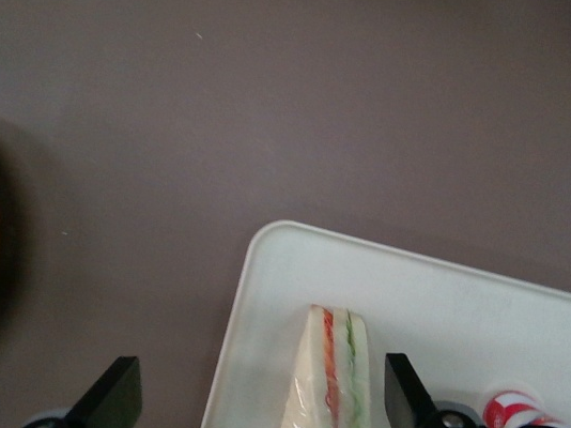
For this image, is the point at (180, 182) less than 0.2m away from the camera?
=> No.
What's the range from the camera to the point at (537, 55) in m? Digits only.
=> 0.365
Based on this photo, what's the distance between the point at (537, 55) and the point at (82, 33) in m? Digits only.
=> 0.419
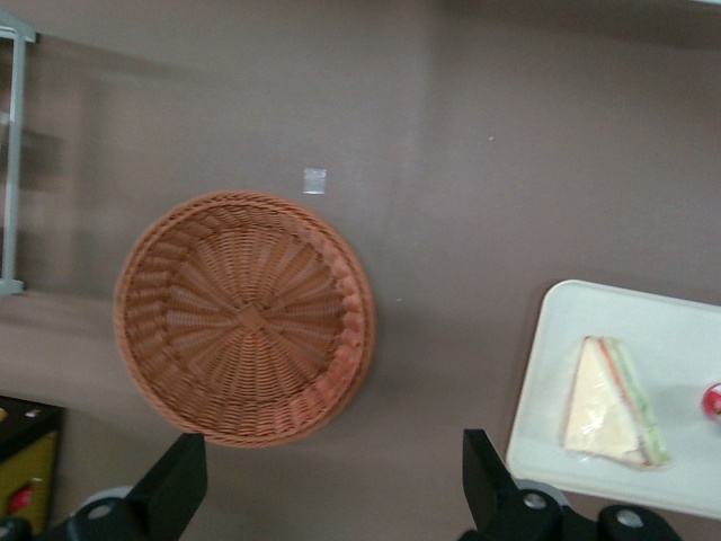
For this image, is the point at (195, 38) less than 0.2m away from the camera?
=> No.
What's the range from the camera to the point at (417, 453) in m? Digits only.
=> 0.564
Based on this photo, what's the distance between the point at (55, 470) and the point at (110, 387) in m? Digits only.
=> 0.140
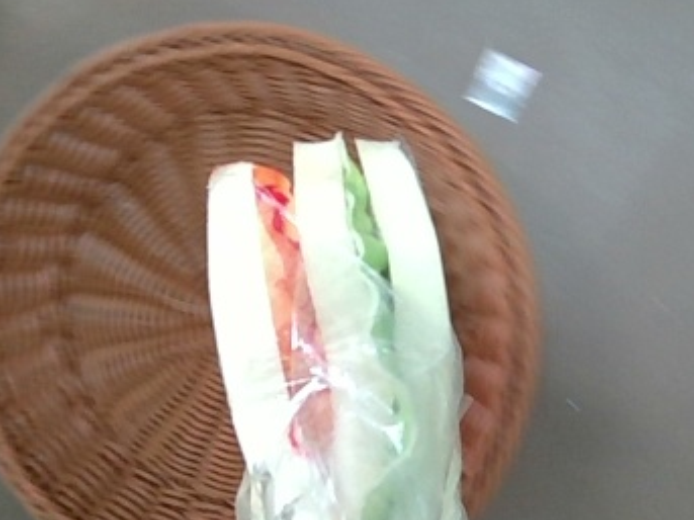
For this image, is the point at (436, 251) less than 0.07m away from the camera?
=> No.
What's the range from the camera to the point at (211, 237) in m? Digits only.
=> 0.162
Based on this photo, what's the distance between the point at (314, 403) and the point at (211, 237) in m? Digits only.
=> 0.046
